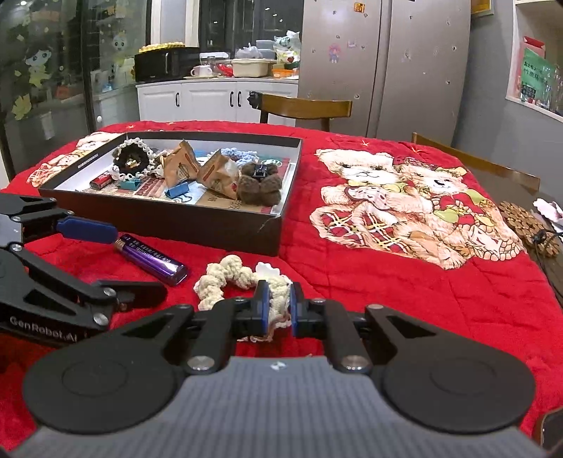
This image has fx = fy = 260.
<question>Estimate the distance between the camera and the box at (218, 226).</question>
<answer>~0.209 m</answer>
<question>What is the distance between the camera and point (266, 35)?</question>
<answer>~1.759 m</answer>
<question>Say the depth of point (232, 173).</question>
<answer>~0.279 m</answer>
